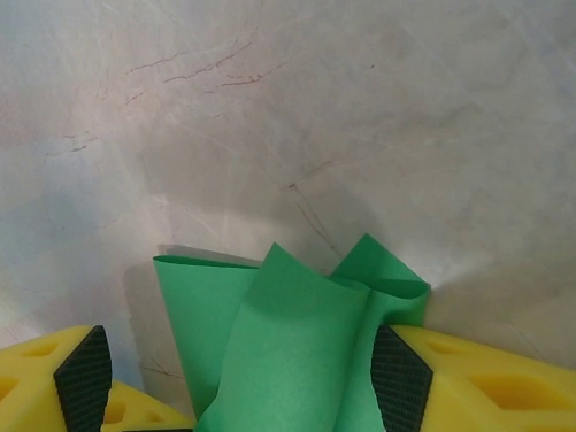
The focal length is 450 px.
Say the move that gets the fingers lined up with the green sheet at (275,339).
Right: 0.7 centimeters, up: 0.3 centimeters.
